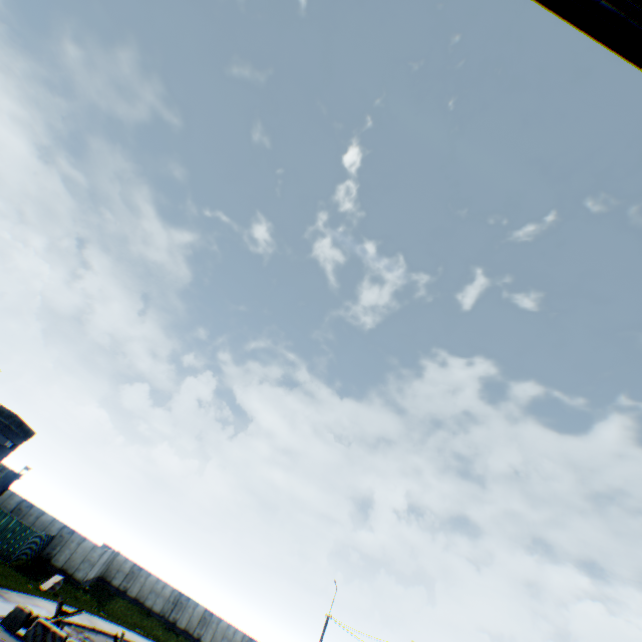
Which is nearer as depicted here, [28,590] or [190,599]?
[28,590]

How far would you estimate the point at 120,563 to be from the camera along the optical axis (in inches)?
1633

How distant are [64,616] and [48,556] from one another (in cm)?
1786

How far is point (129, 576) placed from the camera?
4112 cm

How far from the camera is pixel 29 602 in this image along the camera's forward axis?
20.3 metres

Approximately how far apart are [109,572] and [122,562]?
1533mm

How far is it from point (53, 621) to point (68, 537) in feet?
58.8

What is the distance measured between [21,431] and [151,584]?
33992 millimetres

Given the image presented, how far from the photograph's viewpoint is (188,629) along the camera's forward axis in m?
40.4

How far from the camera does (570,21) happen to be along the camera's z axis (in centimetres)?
673

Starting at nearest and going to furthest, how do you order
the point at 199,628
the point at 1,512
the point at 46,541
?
the point at 1,512 → the point at 46,541 → the point at 199,628

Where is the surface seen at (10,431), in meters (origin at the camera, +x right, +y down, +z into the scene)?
(-19.24, 6.87, 19.89)

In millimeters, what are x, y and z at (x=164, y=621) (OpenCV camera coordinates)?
(-19578, 37467, 40031)

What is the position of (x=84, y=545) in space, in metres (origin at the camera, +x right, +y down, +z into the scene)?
(-23.80, 22.59, 32.34)

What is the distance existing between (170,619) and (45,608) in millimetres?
26883

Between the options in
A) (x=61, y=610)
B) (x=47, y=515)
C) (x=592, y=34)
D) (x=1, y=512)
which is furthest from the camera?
(x=47, y=515)

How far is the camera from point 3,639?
1494 cm

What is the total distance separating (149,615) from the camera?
39000 millimetres

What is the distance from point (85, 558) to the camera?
105 feet

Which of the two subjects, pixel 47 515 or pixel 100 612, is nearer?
pixel 100 612

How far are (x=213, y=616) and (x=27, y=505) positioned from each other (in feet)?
88.8

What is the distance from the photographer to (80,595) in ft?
93.2
